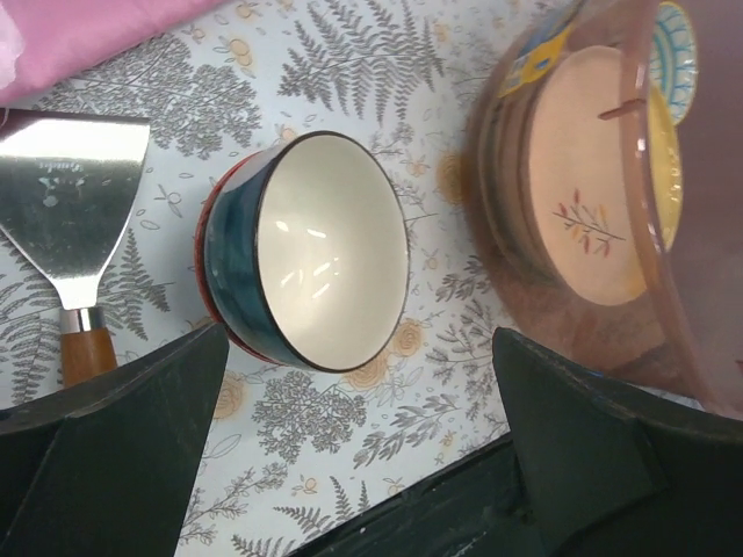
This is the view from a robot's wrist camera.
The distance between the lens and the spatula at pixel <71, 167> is 0.227 m.
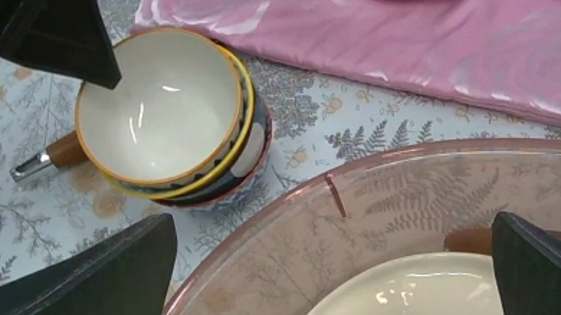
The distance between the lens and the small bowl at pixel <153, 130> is 0.391 m.
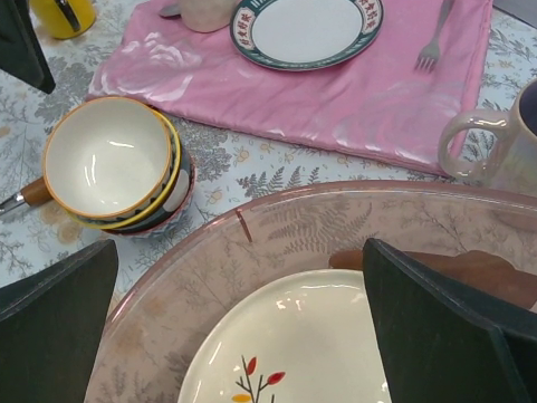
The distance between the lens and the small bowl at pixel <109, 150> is 0.397 m.
